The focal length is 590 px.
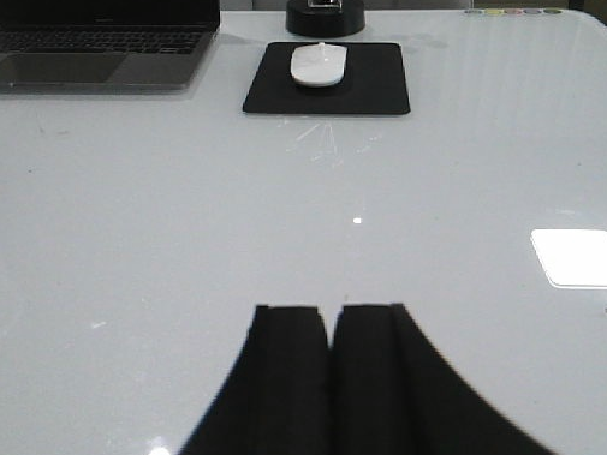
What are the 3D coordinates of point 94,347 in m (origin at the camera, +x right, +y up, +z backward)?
(-0.113, -0.065, -0.331)

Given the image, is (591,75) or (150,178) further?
(591,75)

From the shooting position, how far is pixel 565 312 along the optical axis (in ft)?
1.117

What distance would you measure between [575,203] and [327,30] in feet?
1.391

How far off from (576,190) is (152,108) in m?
0.390

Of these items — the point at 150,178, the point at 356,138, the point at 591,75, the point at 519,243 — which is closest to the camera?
the point at 519,243

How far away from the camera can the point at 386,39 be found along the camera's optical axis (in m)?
0.740

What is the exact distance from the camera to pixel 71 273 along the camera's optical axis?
382mm

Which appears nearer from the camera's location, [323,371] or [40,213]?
[323,371]

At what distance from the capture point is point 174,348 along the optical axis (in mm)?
328

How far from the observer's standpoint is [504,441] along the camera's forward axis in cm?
7.3

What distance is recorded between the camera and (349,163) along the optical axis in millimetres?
484

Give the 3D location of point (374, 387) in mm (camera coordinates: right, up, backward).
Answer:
(11, -25, -93)

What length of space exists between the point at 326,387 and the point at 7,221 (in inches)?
15.69

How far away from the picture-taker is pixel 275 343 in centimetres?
10.2

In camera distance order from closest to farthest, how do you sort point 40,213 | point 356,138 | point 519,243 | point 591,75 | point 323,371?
point 323,371, point 519,243, point 40,213, point 356,138, point 591,75

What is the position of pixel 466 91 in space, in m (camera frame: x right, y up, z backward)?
(0.168, 0.139, -0.597)

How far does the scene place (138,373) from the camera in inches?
12.38

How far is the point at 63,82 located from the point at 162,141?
17.1 cm

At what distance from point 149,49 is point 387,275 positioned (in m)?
0.464

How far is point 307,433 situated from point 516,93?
576mm

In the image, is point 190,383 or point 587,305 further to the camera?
point 587,305

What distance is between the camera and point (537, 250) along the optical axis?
1.269 ft
